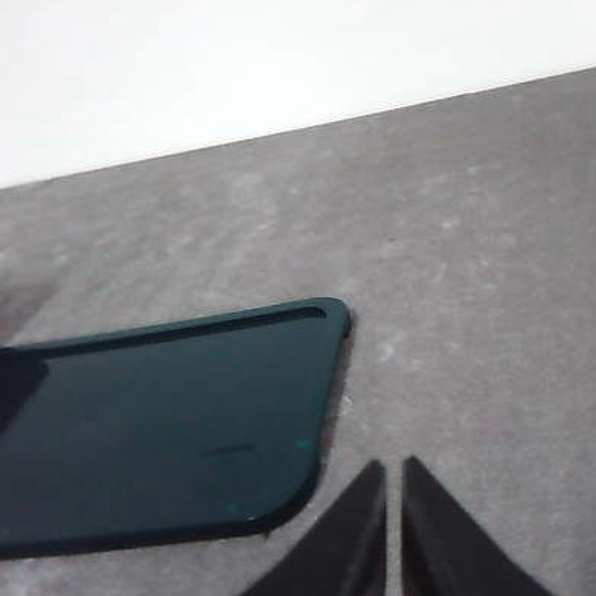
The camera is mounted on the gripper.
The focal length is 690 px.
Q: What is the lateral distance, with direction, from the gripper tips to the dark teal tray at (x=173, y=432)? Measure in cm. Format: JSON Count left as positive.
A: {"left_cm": 10.7}
